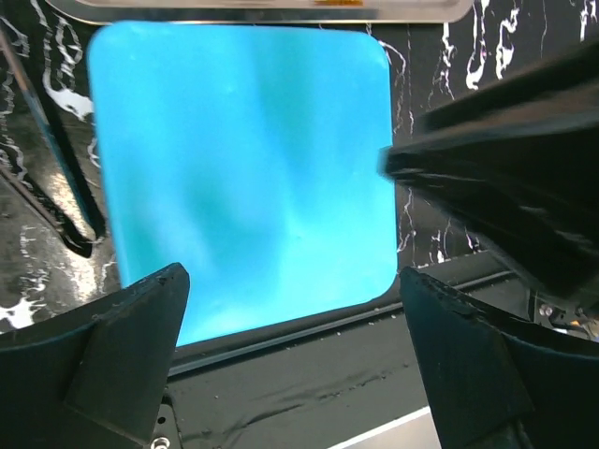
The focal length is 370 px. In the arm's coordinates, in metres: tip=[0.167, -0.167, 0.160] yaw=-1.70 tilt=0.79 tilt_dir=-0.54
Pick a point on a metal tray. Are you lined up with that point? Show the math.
Metal tray: pixel (325, 14)
Going straight down, the gripper lands at: (248, 239)
Gap right in the image ≈ 0.078 m
Gap up in the image ≈ 0.163 m
Image right, in the arm's axes = (cos(yaw), sin(yaw)) = (cos(-1.70), sin(-1.70)) = (-0.129, -0.992)
Image up, in the arm's axes = (-sin(yaw), cos(yaw)) = (0.992, -0.129)
Move = gap right × image right + gap up × image up = 0.078 × (-0.129, -0.992) + 0.163 × (0.992, -0.129) = (0.152, -0.098) m
New position = tip + move = (0.167, -0.167) + (0.152, -0.098) = (0.319, -0.265) m
Distance to move = √(0.152² + (-0.098)²) = 0.181 m
Lined up (within 0.02 m)? 0.181 ≥ 0.02, so no
